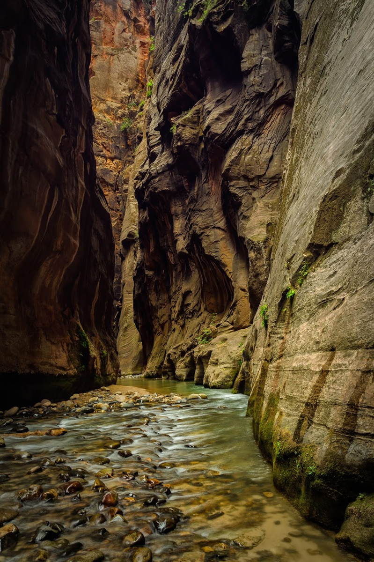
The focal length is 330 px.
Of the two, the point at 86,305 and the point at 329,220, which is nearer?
the point at 329,220

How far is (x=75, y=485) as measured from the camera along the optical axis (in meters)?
2.94

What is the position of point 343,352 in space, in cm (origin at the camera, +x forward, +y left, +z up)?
(248, -117, -54)

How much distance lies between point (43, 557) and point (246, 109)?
1830cm

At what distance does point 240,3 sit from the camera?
1659cm

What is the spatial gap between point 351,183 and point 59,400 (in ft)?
26.7

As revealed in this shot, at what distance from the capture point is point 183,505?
2.68m

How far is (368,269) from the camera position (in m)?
2.48

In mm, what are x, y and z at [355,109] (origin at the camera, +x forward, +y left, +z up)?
(3666, -1868, 1896)

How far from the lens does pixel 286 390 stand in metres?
3.33

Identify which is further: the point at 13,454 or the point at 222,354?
the point at 222,354

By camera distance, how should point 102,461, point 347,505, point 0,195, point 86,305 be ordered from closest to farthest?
point 347,505, point 102,461, point 0,195, point 86,305

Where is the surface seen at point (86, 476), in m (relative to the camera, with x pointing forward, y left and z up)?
(3.27, 1.00, -1.93)

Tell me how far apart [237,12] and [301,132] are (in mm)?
14909

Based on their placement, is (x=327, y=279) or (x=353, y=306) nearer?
(x=353, y=306)

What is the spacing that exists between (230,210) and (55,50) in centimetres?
1031

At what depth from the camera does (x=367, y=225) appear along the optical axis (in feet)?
9.08

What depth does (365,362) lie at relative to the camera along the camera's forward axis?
2.18 meters

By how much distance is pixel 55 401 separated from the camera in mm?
8273

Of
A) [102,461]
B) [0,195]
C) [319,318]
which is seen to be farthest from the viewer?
[0,195]

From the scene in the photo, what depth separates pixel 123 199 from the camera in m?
42.5

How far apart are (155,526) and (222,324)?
564 inches

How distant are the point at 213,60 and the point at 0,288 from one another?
1796 cm
